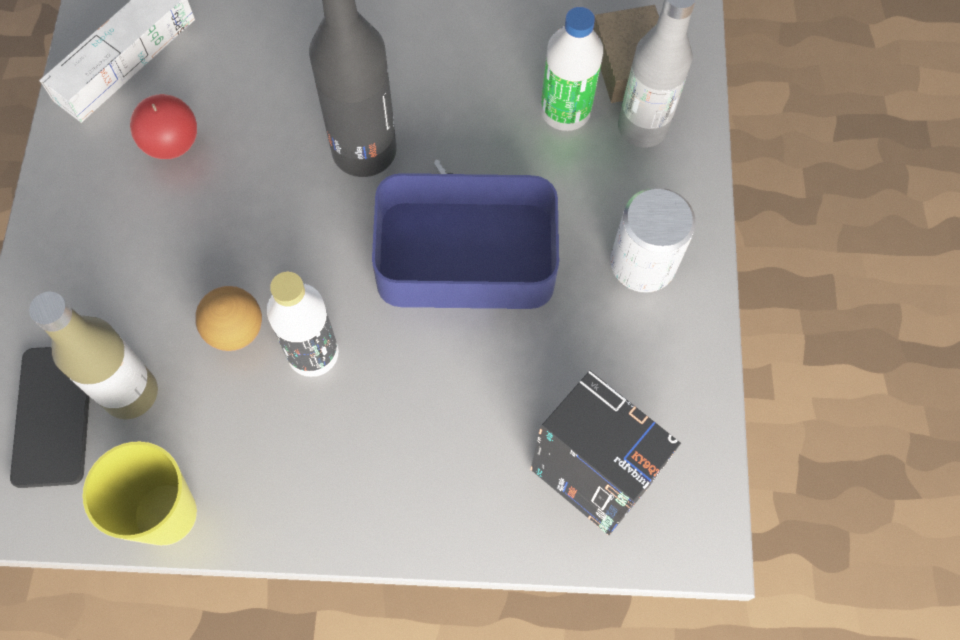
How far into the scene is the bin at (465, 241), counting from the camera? approx. 1.16 metres
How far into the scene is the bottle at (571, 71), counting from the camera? approx. 1.11 metres
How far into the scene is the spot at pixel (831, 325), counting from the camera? approx. 1.83 metres
